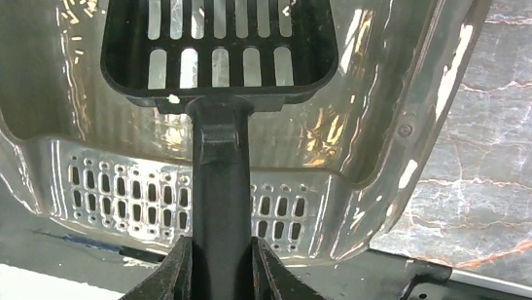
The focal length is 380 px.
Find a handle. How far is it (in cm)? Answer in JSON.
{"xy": [223, 288], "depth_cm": 12.7}
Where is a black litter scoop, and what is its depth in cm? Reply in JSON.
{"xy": [299, 29], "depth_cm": 17.3}
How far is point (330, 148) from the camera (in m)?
0.270
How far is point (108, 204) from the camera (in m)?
0.241
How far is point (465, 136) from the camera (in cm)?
25.5
